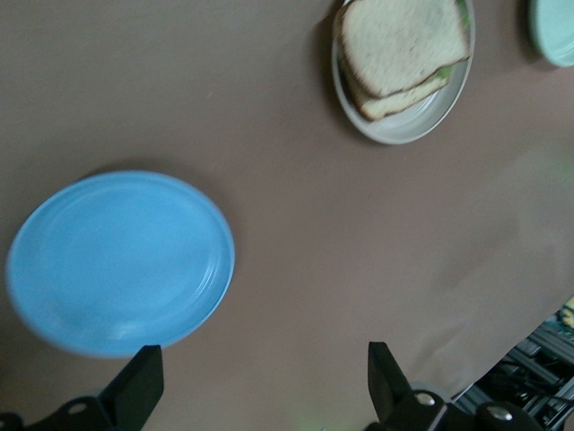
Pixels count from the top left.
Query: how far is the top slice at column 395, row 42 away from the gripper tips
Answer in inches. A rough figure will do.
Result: 14 in
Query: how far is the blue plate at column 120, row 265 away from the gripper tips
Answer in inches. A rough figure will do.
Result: 10 in
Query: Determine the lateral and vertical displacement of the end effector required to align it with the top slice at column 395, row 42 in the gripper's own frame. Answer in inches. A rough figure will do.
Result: right by 5 in and up by 9 in
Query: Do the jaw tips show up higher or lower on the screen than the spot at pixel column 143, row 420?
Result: higher
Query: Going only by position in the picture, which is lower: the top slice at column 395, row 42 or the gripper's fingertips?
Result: the gripper's fingertips
